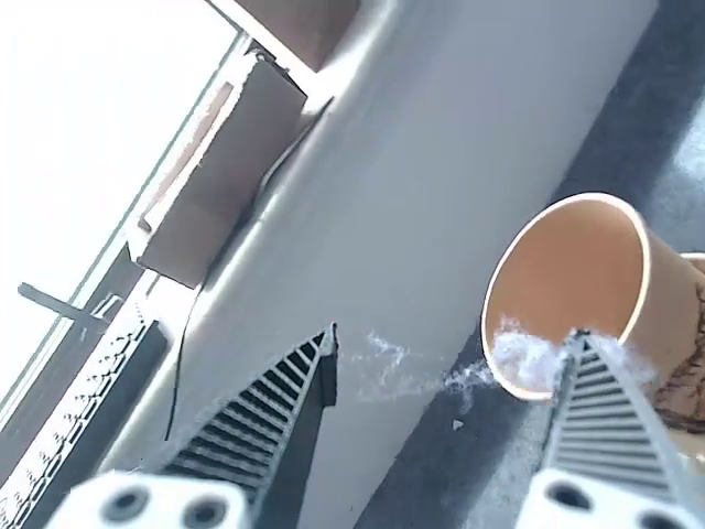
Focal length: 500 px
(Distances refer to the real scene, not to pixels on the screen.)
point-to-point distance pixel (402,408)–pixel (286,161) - 27.9 centimetres
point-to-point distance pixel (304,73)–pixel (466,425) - 35.2 centimetres
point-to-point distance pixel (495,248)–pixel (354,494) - 29.0 centimetres
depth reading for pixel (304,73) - 44.4 centimetres
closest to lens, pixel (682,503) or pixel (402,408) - pixel (682,503)
